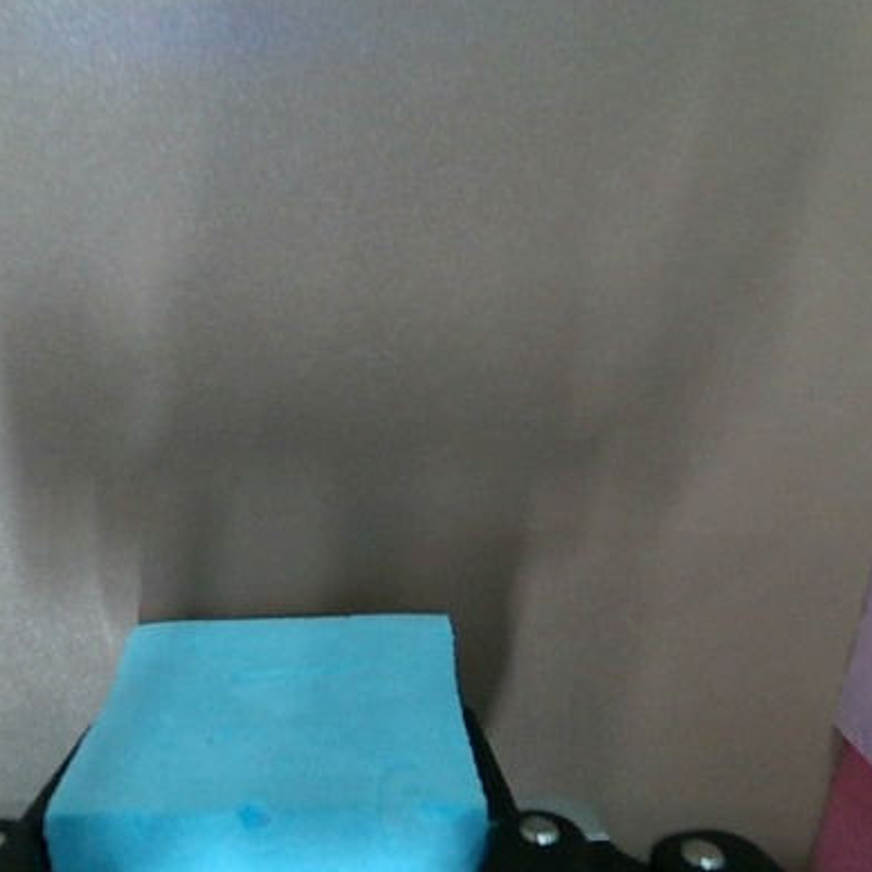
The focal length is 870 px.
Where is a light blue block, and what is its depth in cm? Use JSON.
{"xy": [266, 798], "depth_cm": 11.3}
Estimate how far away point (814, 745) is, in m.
0.197
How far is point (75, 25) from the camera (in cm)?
14.1
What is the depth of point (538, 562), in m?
0.176
